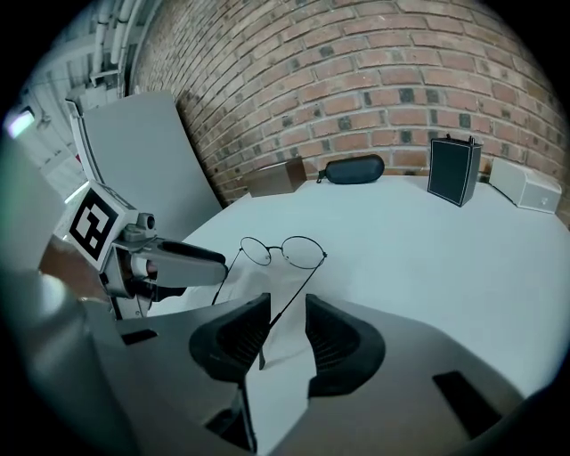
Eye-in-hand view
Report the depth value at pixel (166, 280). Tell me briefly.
The distance between the lens and pixel (166, 280) is 10.4 cm.

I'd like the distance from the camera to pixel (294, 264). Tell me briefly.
Pixel (294, 264) sits 19.4 cm from the camera.

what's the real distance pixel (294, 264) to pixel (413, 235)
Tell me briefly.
The Euclidean distance from pixel (294, 264) to pixel (413, 235) measures 18.4 cm.

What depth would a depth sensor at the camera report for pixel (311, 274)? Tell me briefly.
Pixel (311, 274) lies at roughly 17.1 cm from the camera.

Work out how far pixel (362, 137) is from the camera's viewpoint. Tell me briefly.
Along the camera's viewing axis, pixel (362, 137) is 32.6 cm out.

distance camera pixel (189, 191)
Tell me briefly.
Pixel (189, 191) appears at a camera distance of 62.1 cm.

